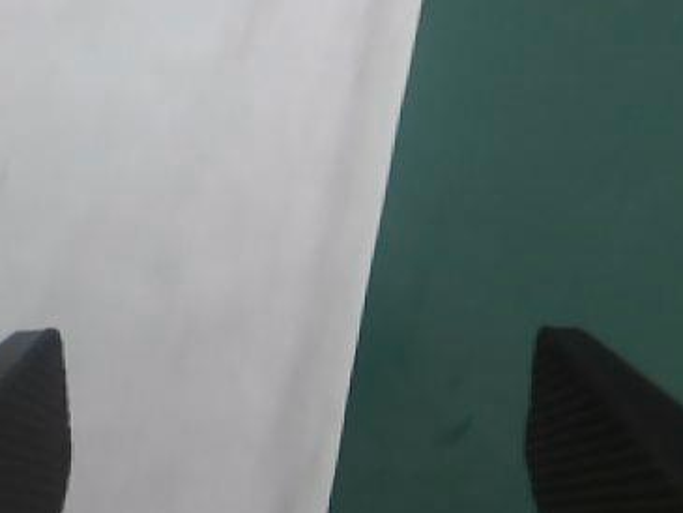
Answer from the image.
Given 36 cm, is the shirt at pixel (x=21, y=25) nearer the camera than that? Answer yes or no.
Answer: Yes.
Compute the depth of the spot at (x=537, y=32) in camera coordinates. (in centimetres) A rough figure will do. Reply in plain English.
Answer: Looking through the camera, the spot at (x=537, y=32) is about 24 cm away.
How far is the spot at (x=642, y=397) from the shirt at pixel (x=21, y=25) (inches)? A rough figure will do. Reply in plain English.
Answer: distance from the spot at (x=642, y=397) to the shirt at pixel (x=21, y=25) is roughly 7 in
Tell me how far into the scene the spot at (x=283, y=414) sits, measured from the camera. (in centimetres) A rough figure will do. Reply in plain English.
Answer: The estimated depth of the spot at (x=283, y=414) from the camera is 23 cm.
